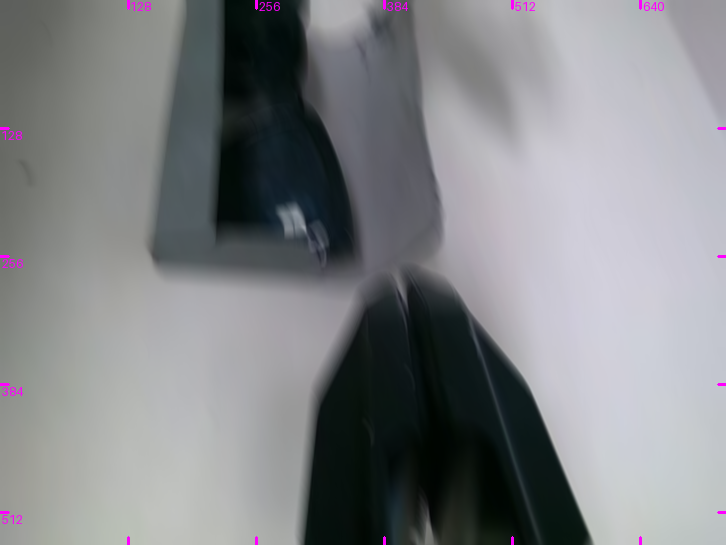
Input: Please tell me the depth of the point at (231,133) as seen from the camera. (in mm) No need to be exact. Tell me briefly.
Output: Close to 180 mm.
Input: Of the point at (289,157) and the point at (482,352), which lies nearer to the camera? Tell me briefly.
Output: Looks like the point at (482,352).
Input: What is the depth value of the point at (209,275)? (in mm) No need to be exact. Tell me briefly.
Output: Approximately 169 mm.
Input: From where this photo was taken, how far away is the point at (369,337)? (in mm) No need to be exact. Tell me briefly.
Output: I'd estimate 71 mm.
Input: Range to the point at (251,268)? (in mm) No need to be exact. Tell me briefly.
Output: Somewhere near 171 mm.
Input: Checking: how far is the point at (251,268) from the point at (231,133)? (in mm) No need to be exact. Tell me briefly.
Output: Somewhere around 56 mm.
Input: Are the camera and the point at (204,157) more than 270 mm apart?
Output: No.
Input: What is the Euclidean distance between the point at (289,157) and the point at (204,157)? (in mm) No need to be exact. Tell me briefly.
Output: I'd say 35 mm.
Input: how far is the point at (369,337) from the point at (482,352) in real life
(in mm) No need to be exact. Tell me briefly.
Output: Around 18 mm.
